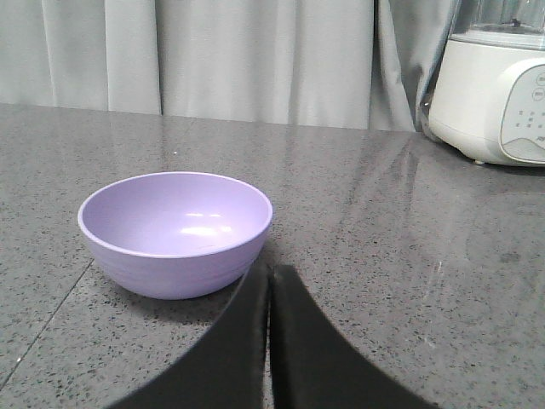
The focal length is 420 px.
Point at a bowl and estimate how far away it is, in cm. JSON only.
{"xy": [171, 234], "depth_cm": 34.3}
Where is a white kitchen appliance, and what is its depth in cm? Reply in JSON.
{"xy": [487, 110], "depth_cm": 57.2}
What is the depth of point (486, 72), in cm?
56.8
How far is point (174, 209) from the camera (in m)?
0.352
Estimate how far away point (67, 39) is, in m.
0.719
